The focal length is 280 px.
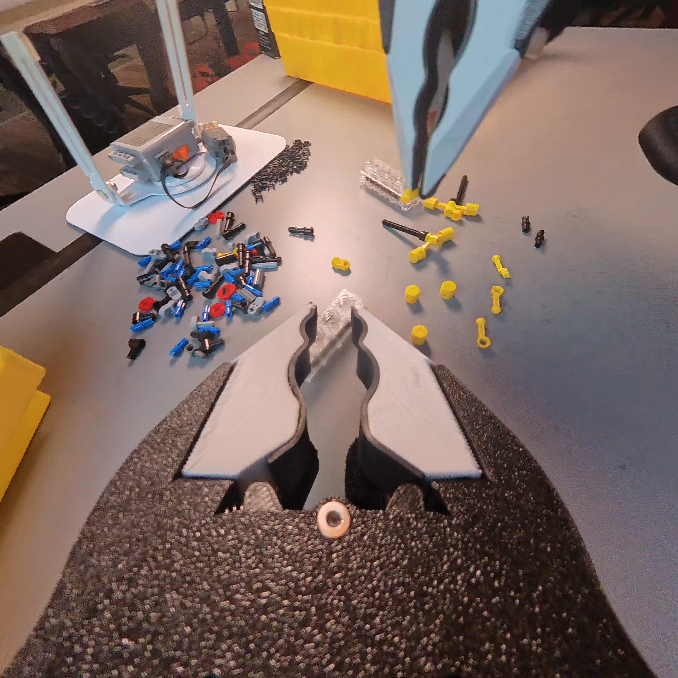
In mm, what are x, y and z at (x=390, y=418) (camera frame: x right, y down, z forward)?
(14, 21, 77)

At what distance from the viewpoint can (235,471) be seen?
6.4 centimetres

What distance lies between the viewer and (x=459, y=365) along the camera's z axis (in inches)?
7.12

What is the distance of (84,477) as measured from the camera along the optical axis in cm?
17.0

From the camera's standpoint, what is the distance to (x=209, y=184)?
0.312 m

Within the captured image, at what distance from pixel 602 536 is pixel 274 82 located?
63.6 cm

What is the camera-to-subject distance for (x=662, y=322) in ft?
0.592

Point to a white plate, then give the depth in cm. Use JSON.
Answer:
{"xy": [257, 147], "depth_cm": 34.6}

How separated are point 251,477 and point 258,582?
0.84 inches

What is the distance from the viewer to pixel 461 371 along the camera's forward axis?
0.588ft

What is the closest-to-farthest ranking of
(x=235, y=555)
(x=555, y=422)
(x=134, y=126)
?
(x=235, y=555) → (x=555, y=422) → (x=134, y=126)

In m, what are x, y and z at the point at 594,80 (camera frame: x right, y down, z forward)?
(0.311, -0.315, 0.347)

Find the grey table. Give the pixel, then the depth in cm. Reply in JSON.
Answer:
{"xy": [550, 367], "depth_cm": 17.4}

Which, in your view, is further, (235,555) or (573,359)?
(573,359)

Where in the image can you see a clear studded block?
(339, 304)

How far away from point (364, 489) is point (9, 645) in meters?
0.181

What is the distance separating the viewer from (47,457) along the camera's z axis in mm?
179

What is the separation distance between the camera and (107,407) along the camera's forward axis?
7.56 inches

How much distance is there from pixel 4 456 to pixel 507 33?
32.7cm

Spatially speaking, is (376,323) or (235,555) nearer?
(235,555)
